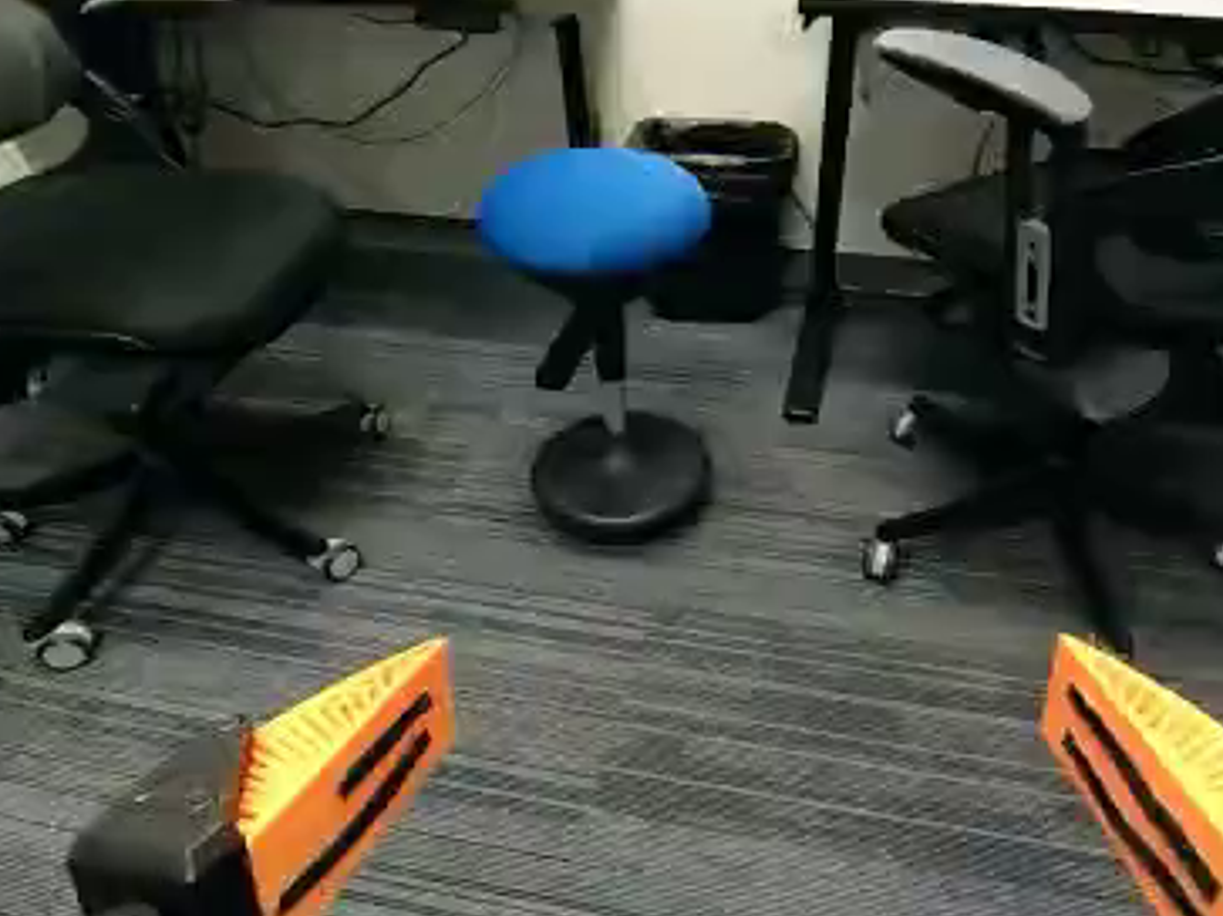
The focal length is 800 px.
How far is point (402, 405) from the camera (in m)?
1.701
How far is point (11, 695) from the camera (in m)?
1.154
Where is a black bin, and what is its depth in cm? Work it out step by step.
Position in the image: (746, 159)
Opposite edges: (714, 119), (714, 321)
Size in pixels = 321 − 119 = 202 px
Real size ≈ 45.9 cm
Distance from the camera = focal length × real size / size in pixels = 800 × 45.9 / 202 = 181.8 cm
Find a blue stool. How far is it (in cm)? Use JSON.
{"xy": [587, 217], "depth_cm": 103.9}
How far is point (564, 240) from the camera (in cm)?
102.4
